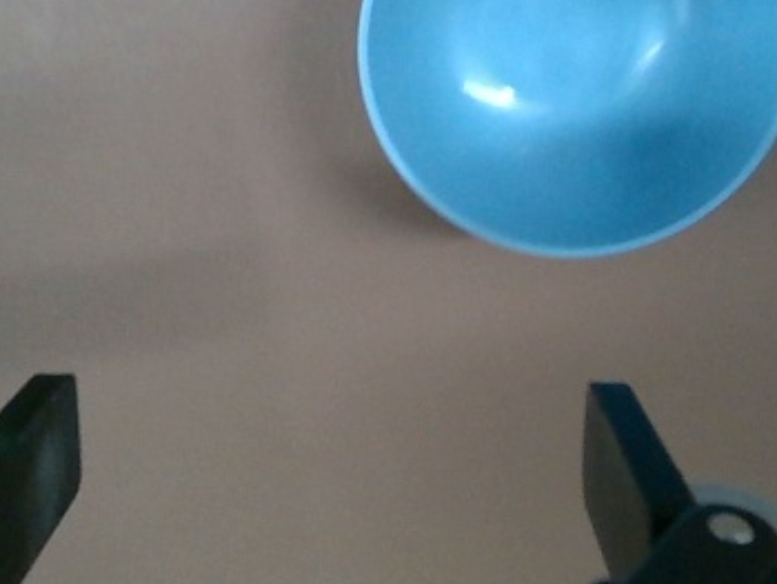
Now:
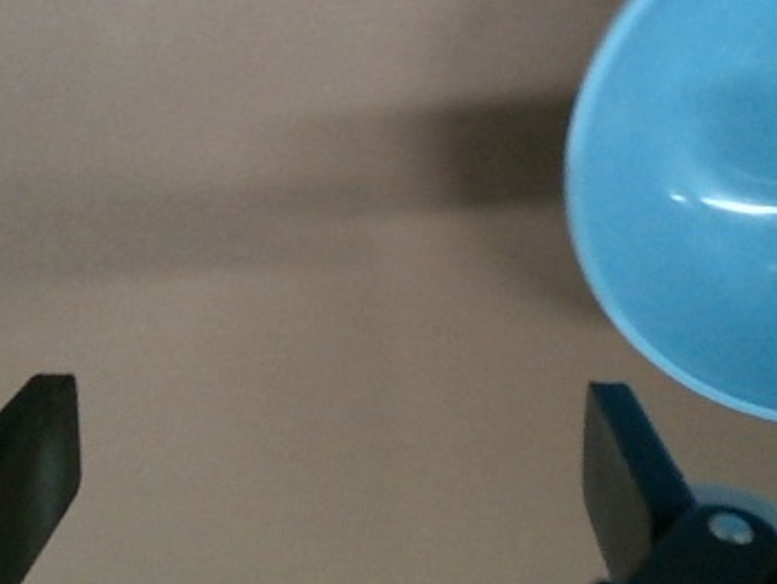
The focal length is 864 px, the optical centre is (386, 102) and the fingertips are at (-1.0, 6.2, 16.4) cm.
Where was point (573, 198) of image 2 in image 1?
[362, 85]
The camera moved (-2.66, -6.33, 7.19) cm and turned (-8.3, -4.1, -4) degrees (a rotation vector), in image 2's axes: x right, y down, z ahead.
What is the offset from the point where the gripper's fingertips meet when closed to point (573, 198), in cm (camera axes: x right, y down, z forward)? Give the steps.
Match in image 1: (362, 85)
Lens distortion: small
With the camera's turn undone = (362, 85) rotated by (8.3, 4.1, 4) degrees = (430, -41)
Shift in y = -41 - 198 = -239 px
Pixels from centre = -41 - 102 = -143 px
Depth = (focal length * move down - pixels from centre * move ahead) / shift = (864 * (-6.33) - (-143) * 7.19) / (-239) = (-5469.12 - (-1028.17)) / (-239) = -4440.95 / (-239) = 18.6 cm
Right of the camera = (x - centre x) * depth / focal length = (573 - 386) * 18.6 / 864 = 4.0 cm
Down from the camera = (y - centre y) * depth / focal length = (198 - 102) * 18.6 / 864 = 2.1 cm
Offset = (right, down, depth) - fingertips = (4.0, 2.1, 18.6) - (-1.0, 6.2, 16.4) = (5.0, -4.1, 2.2) cm
Would closing now pinch that exact spot? no
